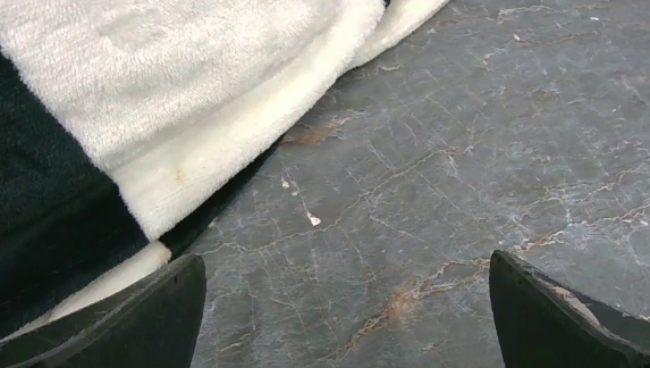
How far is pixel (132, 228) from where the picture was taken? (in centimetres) 19.8
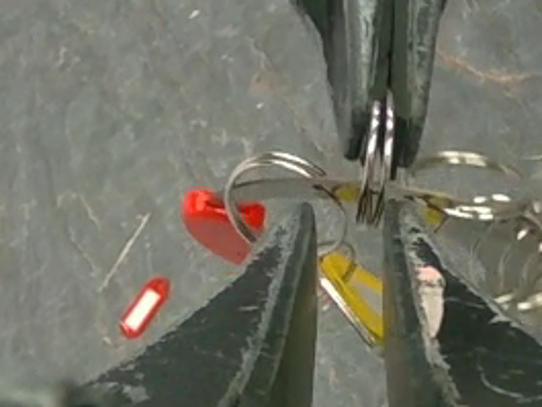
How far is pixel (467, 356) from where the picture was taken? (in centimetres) 8.5
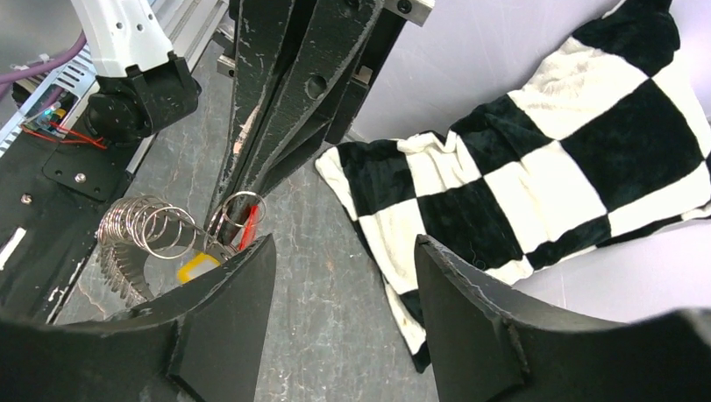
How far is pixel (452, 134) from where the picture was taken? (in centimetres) 66.1
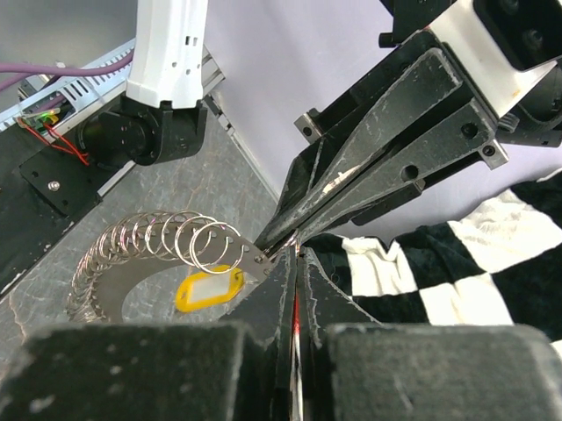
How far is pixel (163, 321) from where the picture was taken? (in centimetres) 50.4
